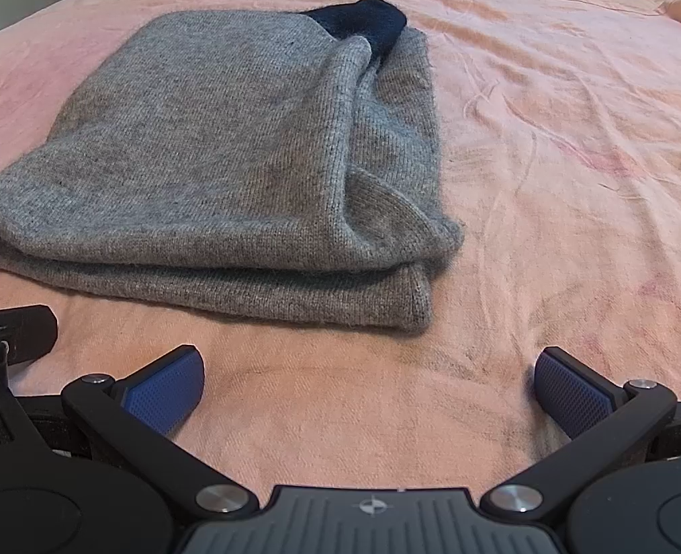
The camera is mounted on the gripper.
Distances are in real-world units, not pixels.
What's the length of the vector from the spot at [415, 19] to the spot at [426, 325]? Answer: around 389 mm
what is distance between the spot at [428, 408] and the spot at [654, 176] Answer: around 178 mm
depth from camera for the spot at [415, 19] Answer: around 438 mm
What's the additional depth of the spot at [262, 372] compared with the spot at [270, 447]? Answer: around 20 mm
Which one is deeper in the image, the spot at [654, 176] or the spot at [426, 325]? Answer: the spot at [654, 176]
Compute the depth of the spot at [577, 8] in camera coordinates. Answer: around 492 mm
